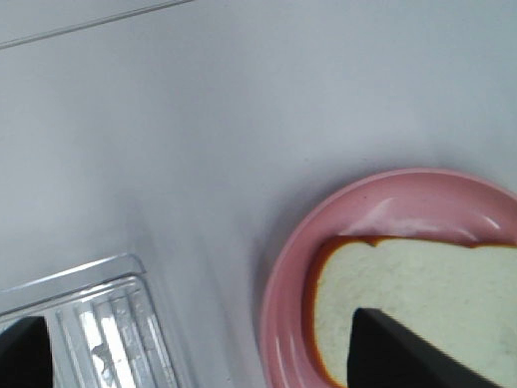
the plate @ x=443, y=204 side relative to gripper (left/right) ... Right
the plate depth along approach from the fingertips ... 19.6 centimetres
